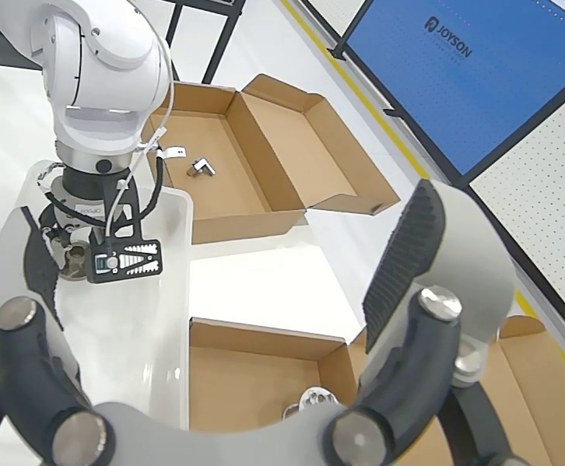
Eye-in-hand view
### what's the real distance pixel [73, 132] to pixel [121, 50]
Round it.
9 cm

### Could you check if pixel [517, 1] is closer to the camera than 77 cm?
no

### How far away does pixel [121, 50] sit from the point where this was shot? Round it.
25 cm

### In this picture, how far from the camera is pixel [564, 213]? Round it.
155 cm

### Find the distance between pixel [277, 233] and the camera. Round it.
61 cm

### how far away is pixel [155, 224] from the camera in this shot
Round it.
48 cm

